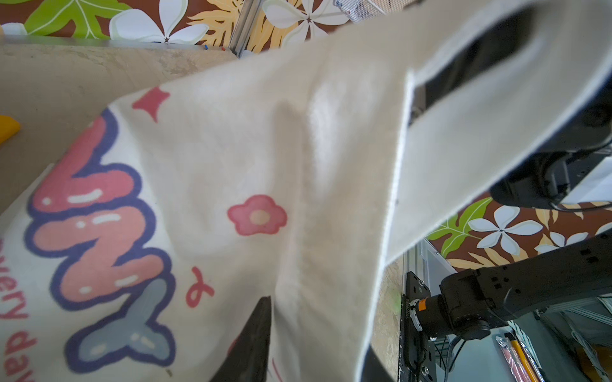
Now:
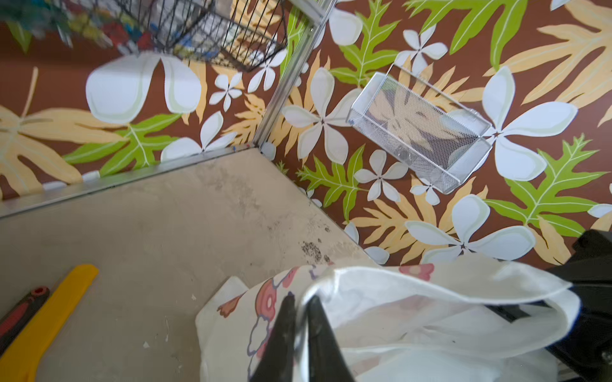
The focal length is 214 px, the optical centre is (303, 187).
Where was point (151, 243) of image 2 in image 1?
[96, 109]
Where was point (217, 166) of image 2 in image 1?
[183, 57]
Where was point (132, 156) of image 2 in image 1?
[67, 15]
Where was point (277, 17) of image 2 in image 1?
out of view
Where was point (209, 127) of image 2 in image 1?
[170, 4]
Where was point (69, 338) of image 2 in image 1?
out of view
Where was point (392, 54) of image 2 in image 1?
out of view
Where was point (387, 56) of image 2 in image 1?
out of view
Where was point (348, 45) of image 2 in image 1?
out of view
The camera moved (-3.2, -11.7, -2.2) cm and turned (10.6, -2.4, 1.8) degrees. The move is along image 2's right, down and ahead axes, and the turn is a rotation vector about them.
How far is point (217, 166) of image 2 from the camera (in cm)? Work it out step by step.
Same point in image 1: (183, 57)
Lens distortion: small, but non-square pixels can throw off triangulation
Estimated depth ~ 54.2 cm
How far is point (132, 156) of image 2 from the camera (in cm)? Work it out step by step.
Same point in image 1: (67, 15)
Lens distortion: small, but non-square pixels can throw off triangulation
Estimated depth ~ 41.2 cm
